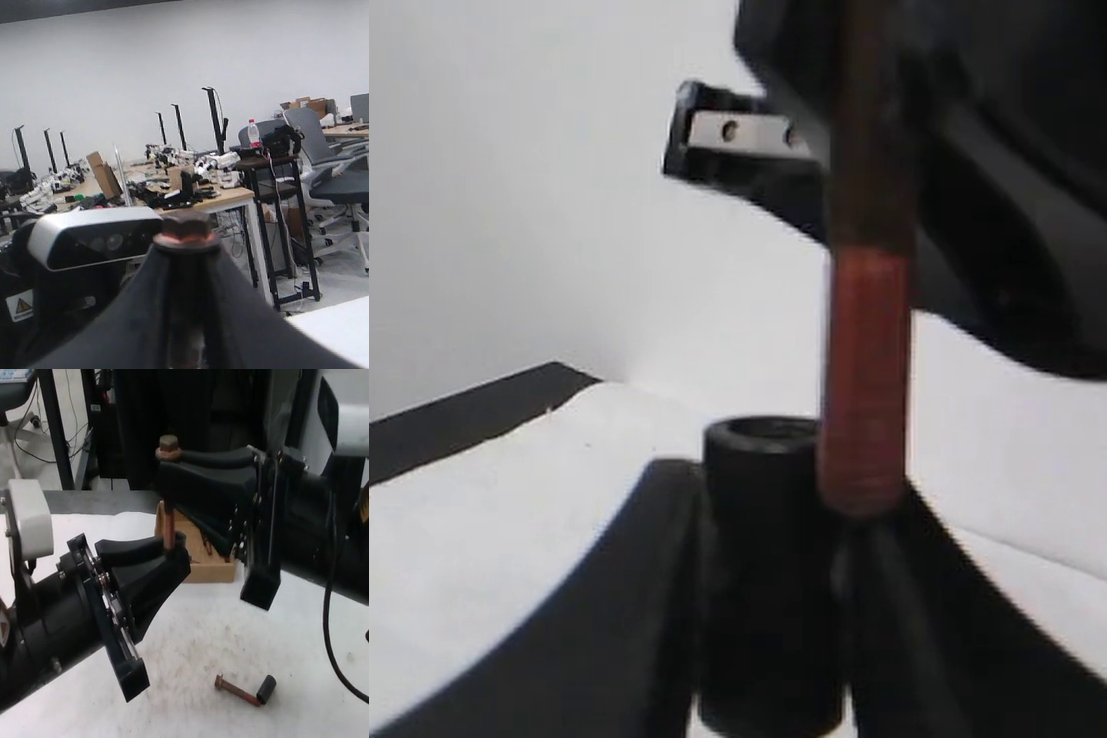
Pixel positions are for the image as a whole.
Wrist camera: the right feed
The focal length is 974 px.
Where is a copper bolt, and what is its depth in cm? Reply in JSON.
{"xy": [868, 222], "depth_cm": 9.3}
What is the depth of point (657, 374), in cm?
85.0
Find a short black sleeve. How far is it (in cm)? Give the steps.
Position in the image: (769, 594)
Edge pixels: (706, 580), (832, 583)
Size in the image = √((832 - 706)² + (583 - 580)²) = 126 px
True size ≈ 1.3 cm
Distance from the camera = focal length × true size / size in the image = 974 × 1.3 / 126 = 10.0 cm
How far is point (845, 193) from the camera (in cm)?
9.4
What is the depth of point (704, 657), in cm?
10.7
